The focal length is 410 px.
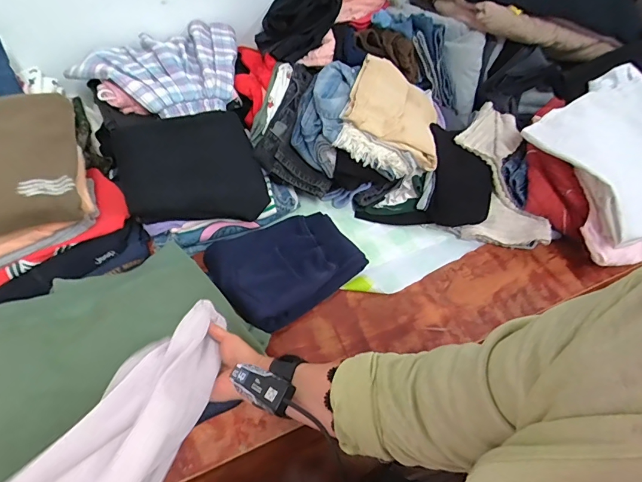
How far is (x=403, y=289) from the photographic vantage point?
852 millimetres

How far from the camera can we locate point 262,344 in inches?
27.69

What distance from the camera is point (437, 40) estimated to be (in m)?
0.921

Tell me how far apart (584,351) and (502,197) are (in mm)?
758

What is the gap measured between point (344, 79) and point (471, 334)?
0.600 m

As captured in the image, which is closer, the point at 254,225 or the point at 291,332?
the point at 291,332

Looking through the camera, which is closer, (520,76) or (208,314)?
(208,314)

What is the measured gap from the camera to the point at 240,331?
0.693 m

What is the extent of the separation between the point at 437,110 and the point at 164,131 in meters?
0.634

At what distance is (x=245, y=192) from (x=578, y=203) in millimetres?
669

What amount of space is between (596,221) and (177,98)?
0.857 m

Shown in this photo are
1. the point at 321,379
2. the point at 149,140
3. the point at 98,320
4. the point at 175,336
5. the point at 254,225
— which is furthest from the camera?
the point at 254,225

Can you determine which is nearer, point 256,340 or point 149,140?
point 256,340

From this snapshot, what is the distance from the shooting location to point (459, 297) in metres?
0.835

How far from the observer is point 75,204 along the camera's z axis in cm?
65.8

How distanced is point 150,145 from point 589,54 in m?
1.067

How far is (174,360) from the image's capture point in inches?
18.89

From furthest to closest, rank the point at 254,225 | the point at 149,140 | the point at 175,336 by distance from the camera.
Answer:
the point at 254,225, the point at 149,140, the point at 175,336

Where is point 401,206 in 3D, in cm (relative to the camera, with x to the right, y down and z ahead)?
(17.9, -7.8, 90.7)

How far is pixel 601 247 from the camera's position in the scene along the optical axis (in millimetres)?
778

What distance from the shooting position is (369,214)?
0.927 metres

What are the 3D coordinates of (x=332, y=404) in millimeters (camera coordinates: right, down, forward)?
(11, 163, 407)

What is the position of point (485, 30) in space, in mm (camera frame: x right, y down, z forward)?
(365, -468, 906)
